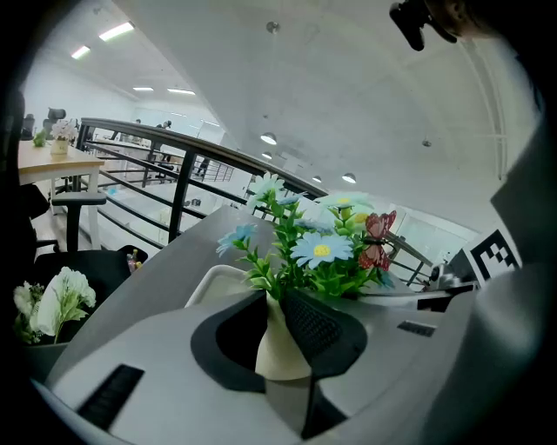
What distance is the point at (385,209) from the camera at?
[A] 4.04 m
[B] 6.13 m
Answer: A
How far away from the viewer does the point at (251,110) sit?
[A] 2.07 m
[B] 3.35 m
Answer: B
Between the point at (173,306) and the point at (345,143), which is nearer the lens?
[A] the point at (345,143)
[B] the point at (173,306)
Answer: B
